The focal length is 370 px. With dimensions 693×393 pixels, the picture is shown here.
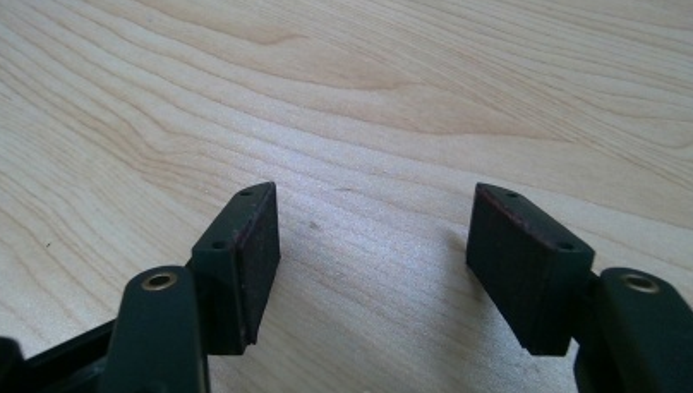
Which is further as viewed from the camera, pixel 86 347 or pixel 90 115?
pixel 90 115

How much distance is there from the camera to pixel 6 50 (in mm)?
153

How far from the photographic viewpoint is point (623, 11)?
16.9cm

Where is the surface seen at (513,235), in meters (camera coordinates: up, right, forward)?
(-0.008, 0.036, 0.080)

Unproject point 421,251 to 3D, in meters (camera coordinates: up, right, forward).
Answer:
(-0.017, 0.023, 0.115)

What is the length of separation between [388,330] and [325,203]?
4.4 centimetres

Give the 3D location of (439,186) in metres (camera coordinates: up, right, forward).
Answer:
(0.003, 0.031, 0.126)

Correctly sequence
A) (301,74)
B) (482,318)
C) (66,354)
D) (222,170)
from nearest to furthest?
1. (66,354)
2. (482,318)
3. (222,170)
4. (301,74)

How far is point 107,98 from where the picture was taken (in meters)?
0.142

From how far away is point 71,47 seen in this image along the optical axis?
0.155m

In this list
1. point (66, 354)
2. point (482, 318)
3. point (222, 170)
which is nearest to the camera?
point (66, 354)

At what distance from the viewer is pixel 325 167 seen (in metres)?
0.128

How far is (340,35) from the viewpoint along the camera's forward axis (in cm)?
15.9

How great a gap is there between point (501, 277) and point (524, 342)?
0.014 metres

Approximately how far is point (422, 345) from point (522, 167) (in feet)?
0.232

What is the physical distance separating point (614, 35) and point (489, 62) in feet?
0.198

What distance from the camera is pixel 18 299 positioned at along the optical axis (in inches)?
4.18

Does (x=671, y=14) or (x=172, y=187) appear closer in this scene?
(x=172, y=187)

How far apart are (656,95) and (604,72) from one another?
0.79 inches

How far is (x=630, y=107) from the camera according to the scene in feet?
0.468

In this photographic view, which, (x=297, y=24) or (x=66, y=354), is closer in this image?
(x=66, y=354)

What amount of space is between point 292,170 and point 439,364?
7.5 centimetres

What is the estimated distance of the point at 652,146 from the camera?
0.441 ft
